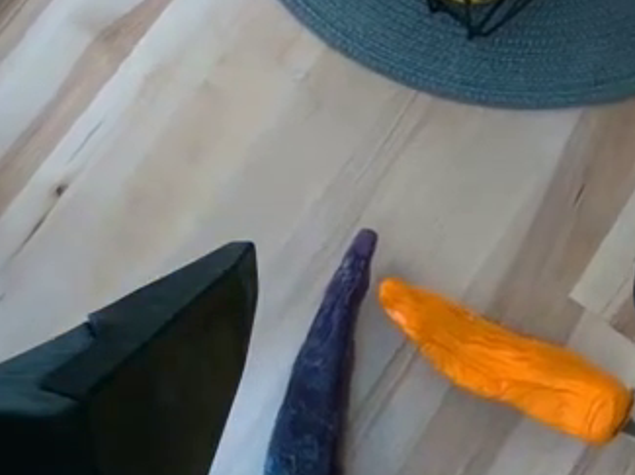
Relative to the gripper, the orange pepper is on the right.
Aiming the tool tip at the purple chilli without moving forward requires 4.7 cm to the left and 13.9 cm down.
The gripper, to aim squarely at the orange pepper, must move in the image down.
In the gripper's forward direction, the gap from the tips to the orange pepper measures 14.0 cm.
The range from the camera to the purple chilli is 28.6 cm.
